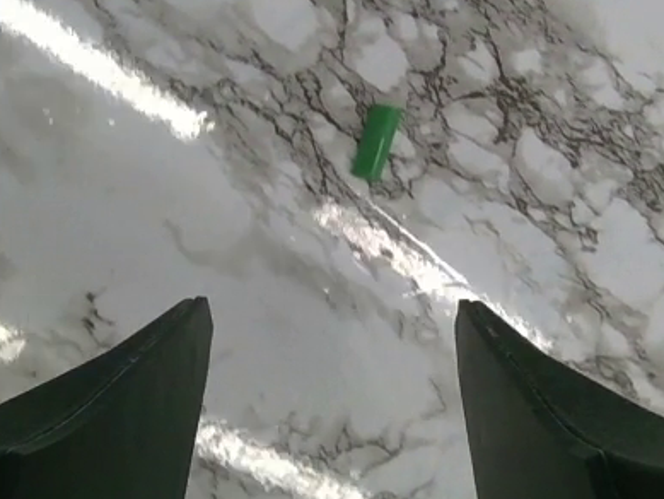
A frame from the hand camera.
what is distance of the green pen cap at (x=374, y=140) to the camera
[cm] Roughly is fine.
27
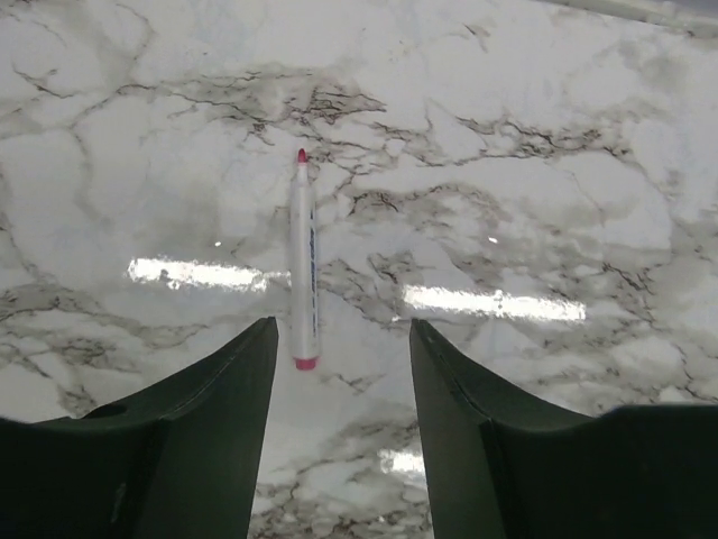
what is distance of the red pen at (x=304, y=258) to the camera
[cm] Roughly is fine.
22
